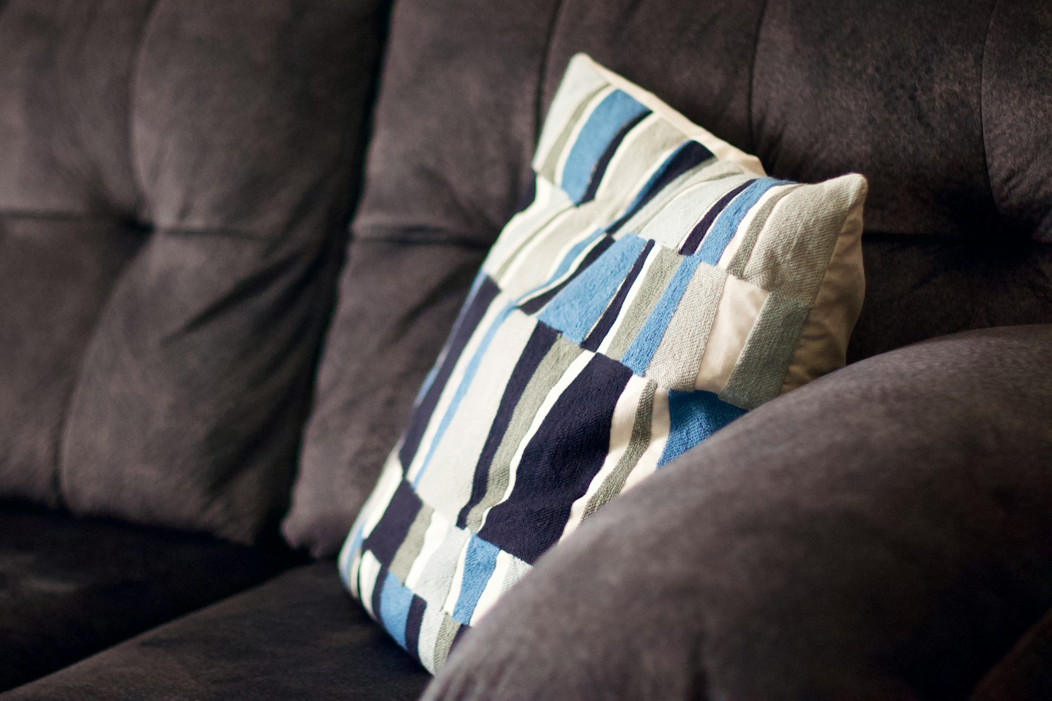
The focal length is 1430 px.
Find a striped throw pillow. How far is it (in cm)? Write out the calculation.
Pixel: (601, 349)
Endpoints: (370, 609), (758, 163)
Apparent span = √((758 - 370)² + (609 - 163)²) = 591 px
Physical span ≈ 42.0 cm
Depth = focal length × physical span / apparent span = 1430 × 42.0 / 591 = 101.6 cm
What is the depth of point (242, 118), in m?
1.392
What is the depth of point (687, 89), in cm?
122.1
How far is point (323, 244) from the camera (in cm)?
139.6
